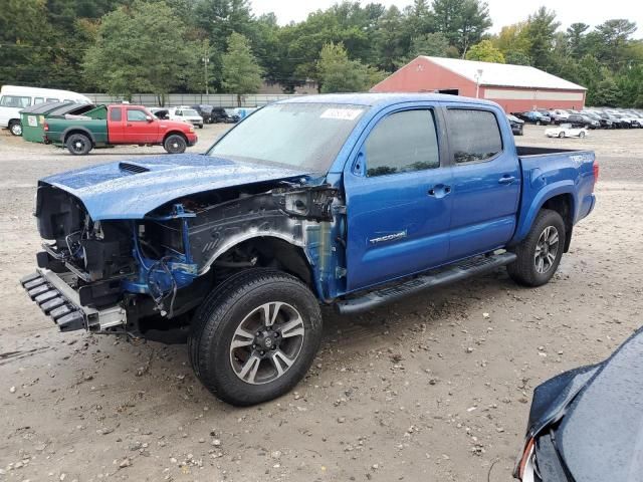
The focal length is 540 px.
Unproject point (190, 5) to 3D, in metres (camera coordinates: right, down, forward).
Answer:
(-19.06, -34.24, 78.31)

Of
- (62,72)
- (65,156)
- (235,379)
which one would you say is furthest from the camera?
(62,72)

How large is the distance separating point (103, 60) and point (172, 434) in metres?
51.5

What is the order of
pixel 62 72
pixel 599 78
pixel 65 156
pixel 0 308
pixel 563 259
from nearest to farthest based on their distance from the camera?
pixel 0 308 < pixel 563 259 < pixel 65 156 < pixel 62 72 < pixel 599 78

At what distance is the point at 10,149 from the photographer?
755 inches

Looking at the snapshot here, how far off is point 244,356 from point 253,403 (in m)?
0.29

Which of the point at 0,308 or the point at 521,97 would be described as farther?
the point at 521,97

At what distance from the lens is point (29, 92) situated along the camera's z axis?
79.9ft

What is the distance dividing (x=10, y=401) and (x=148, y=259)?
137cm

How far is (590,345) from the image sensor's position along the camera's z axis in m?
4.34

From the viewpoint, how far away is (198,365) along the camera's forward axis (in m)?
3.16

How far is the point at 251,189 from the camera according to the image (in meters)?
3.36

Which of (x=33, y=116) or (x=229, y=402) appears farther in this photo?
(x=33, y=116)

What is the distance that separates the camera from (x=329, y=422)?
3.29 m

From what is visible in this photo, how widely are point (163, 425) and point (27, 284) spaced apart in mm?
1412

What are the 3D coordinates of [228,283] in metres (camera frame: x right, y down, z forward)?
(-0.57, 0.26, 3.30)

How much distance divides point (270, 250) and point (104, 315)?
1155mm

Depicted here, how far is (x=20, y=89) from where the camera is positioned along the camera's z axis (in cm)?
2444

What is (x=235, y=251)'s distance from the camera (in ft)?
11.8

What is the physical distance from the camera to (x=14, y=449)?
3.00 metres

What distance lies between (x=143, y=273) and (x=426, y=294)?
3.13m

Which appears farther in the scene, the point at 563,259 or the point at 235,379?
the point at 563,259

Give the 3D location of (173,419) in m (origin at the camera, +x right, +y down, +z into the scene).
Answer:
(-0.90, 1.09, 3.29)
